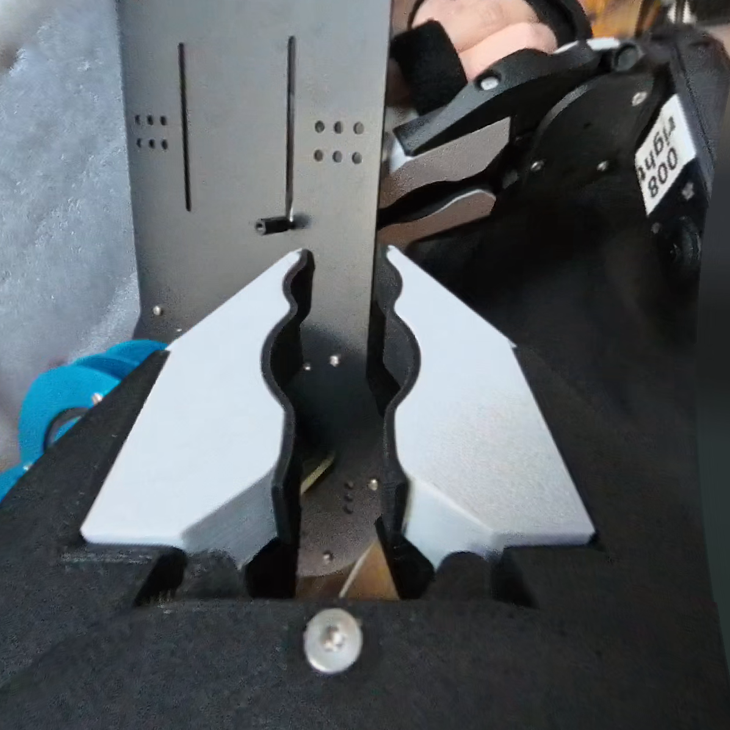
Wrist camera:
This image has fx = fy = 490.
<question>What's the straight distance from the black metal plate seen at (251, 92) over to the small black standoff seen at (273, 224) in inches? Number only.</question>
<answer>2.0</answer>
<question>What depth does the camera see point (55, 303) at in inches? Number only.</question>
<answer>8.9</answer>
<question>Would you say point (88, 339) is behind the black metal plate seen at (251, 92), depth-wise, from the camera's view? True or false?</question>
<answer>True.</answer>
